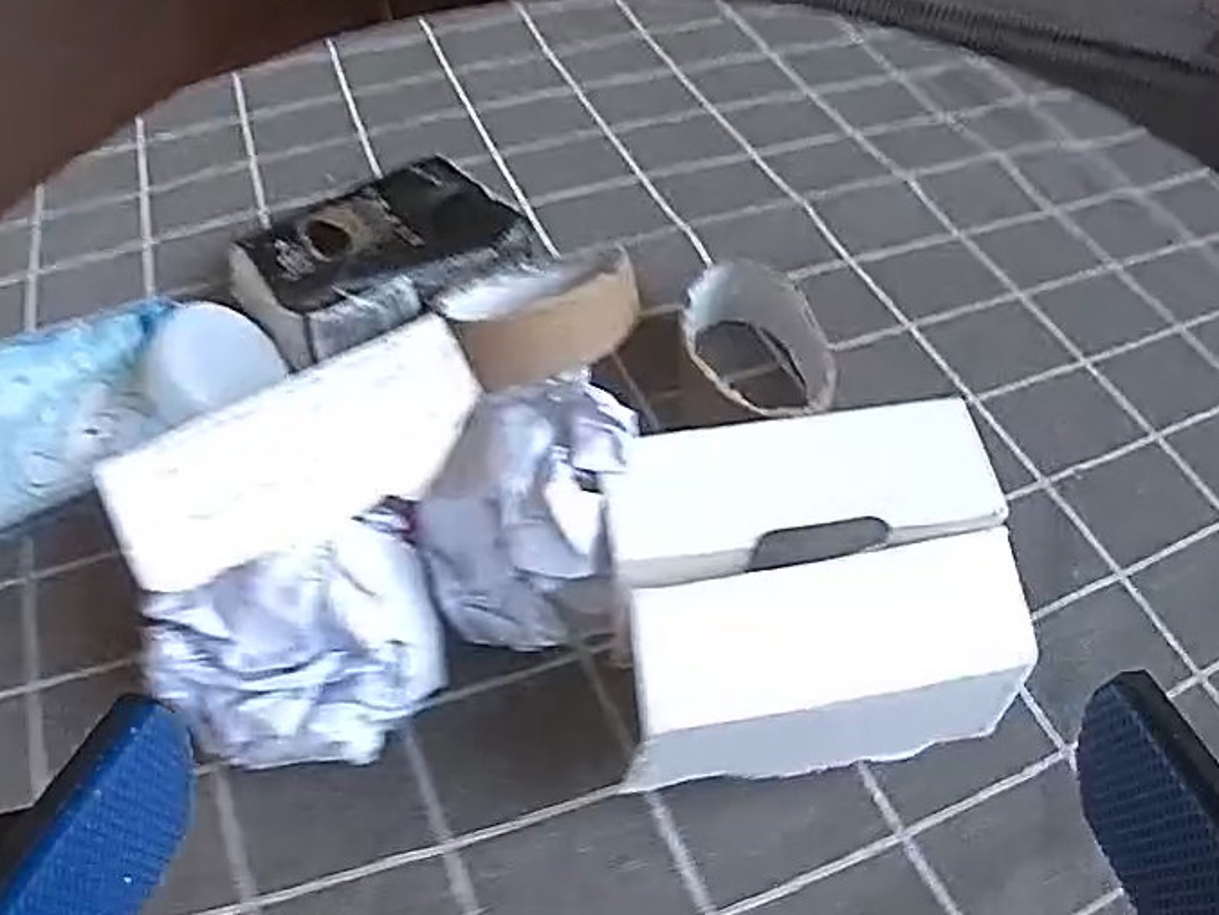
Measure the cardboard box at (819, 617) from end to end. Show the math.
Real span ≈ 6.5 cm
Edges: (796, 419), (837, 763)
Span in pixels = sqrt((837 - 796)^2 + (763 - 419)^2) = 346 px
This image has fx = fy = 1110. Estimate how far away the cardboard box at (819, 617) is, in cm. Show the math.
Depth = focal length * real span / span in pixels = 1110 * 6.5 / 346 = 20.9 cm
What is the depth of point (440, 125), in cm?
38.7
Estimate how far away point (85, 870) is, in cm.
8.3
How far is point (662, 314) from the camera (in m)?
0.31
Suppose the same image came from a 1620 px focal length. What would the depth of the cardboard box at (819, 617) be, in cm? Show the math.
Depth = focal length * real span / span in pixels = 1620 * 6.5 / 346 = 30.4 cm
